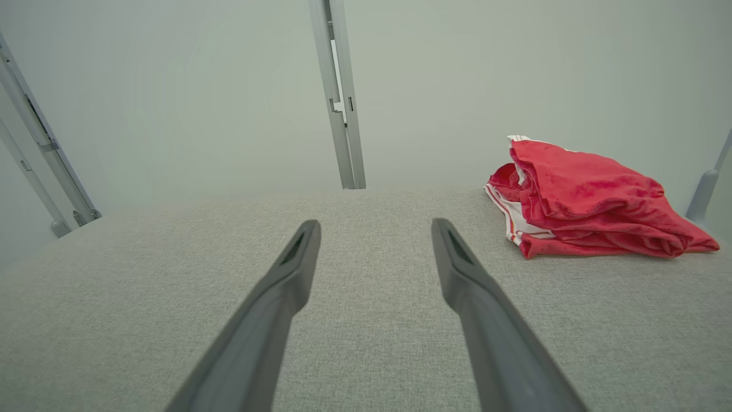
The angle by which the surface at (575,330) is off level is 0°.
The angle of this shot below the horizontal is 30°.
